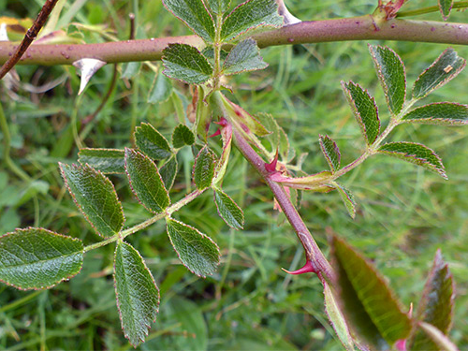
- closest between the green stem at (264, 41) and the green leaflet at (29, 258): The green leaflet
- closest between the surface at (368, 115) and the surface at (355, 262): The surface at (355, 262)
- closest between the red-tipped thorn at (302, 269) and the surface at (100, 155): The red-tipped thorn at (302, 269)
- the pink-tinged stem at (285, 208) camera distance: 13.1 cm
